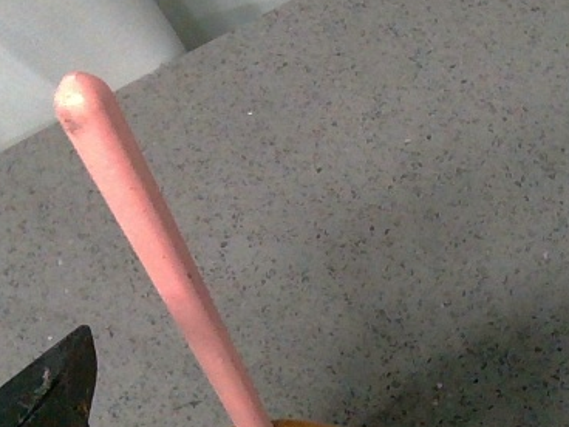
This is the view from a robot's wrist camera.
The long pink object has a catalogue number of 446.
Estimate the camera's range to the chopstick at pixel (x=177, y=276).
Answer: ~10.2 centimetres.
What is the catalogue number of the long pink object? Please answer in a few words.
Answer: Catalogue number 446
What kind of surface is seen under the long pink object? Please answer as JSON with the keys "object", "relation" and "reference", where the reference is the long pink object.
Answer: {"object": "speckled surface", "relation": "under", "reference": "long pink object"}
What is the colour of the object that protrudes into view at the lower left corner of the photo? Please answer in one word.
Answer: Black
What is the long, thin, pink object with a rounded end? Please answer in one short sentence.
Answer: It is a stick.
